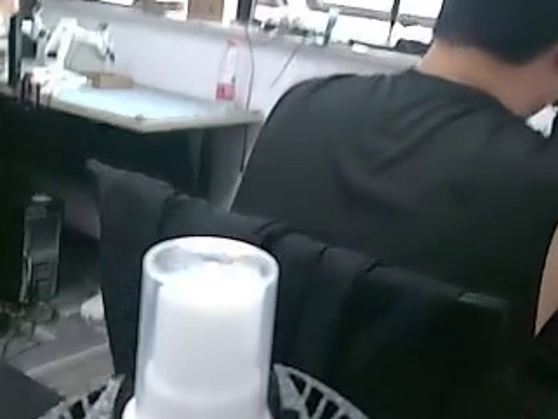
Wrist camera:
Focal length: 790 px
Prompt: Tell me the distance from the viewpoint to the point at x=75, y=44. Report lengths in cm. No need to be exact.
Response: 266 cm

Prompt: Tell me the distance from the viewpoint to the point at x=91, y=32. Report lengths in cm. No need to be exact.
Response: 275 cm

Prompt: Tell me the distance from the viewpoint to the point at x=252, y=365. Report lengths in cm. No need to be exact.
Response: 12 cm

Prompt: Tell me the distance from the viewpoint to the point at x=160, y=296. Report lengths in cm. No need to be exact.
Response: 11 cm

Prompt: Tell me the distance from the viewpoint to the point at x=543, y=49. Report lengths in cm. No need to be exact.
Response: 77 cm

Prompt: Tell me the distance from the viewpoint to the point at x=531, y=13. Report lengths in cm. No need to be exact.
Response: 75 cm

